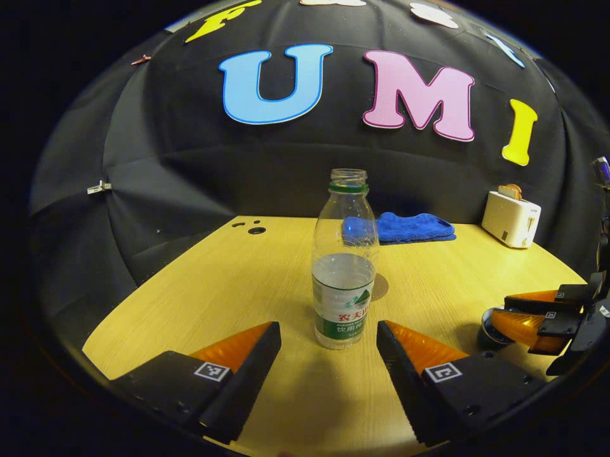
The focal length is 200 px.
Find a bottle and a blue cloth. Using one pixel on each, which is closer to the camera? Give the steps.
Bottle: at (345, 232), depth ≈ 15.9 cm
Blue cloth: at (422, 227), depth ≈ 54.3 cm
Compare the depths: 15.9 < 54.3
Closer: bottle
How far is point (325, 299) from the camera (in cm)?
18.5
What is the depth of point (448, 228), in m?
0.524
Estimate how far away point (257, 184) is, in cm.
57.3
